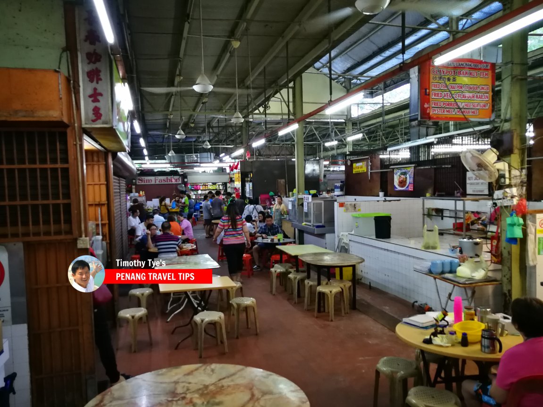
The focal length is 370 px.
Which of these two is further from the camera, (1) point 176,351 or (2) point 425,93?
(2) point 425,93

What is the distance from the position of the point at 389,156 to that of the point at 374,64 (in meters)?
3.30

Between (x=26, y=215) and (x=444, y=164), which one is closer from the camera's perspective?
(x=26, y=215)

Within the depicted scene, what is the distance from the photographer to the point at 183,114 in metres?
13.3

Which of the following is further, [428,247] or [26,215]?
[428,247]

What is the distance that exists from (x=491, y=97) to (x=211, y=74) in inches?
267

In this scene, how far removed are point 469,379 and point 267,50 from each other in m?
7.50

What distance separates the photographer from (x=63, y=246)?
3649 millimetres

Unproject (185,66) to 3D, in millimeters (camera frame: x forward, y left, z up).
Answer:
(9233, 2124, 3397)

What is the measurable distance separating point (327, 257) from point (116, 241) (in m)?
3.77

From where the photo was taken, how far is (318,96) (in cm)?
1386

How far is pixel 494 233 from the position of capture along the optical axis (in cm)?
664

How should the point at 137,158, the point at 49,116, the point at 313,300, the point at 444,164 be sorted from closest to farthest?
1. the point at 49,116
2. the point at 313,300
3. the point at 444,164
4. the point at 137,158

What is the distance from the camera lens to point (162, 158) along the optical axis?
25.4 meters

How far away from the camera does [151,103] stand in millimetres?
12787

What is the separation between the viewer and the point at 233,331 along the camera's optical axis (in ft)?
18.2

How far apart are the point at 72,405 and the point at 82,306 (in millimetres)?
999

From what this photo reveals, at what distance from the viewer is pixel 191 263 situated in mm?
5937

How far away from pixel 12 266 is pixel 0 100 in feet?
4.92

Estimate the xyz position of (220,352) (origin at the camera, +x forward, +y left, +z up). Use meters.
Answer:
(4.82, 0.66, -1.93)

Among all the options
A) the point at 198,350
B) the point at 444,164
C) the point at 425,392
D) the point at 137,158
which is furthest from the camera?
the point at 137,158

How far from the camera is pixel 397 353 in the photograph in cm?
464

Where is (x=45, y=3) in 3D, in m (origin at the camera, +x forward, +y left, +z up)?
(3.52, 2.14, 1.89)
